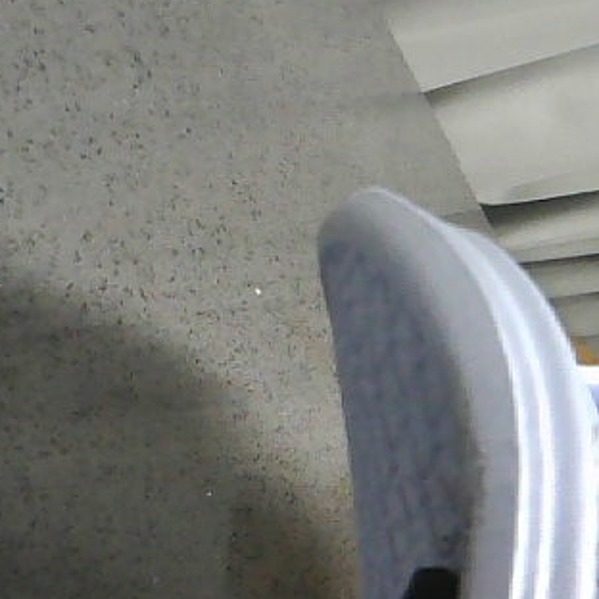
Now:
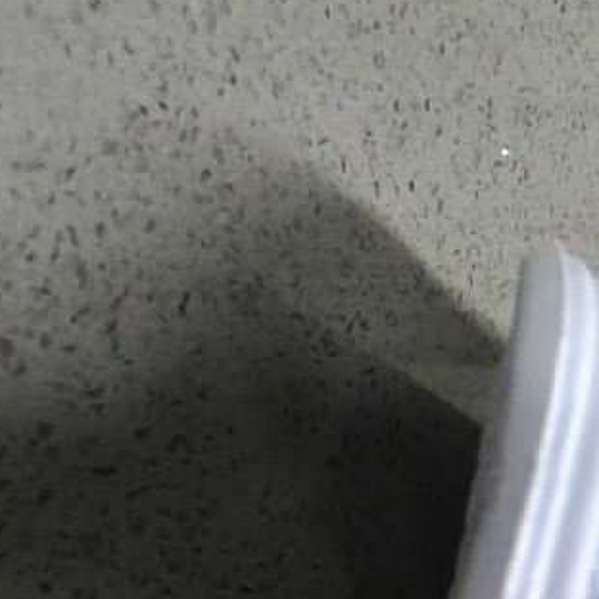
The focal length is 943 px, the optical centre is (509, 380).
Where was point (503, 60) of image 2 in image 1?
out of view
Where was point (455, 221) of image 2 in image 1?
out of view
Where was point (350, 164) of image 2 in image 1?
out of view
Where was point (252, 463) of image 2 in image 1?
out of view
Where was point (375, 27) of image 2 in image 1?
out of view
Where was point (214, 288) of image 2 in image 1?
out of view
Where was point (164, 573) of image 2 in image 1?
out of view
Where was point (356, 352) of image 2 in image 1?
out of view
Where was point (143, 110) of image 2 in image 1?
out of view
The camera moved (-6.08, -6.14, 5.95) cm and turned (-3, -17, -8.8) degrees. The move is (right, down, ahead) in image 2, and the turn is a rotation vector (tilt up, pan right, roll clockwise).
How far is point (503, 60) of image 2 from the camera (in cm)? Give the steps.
Same point in image 1: out of view, so can't triangulate
Depth by eye: about 24.4 cm
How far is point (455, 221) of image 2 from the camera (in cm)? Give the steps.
Same point in image 1: out of view, so can't triangulate
Depth by eye: about 22.9 cm
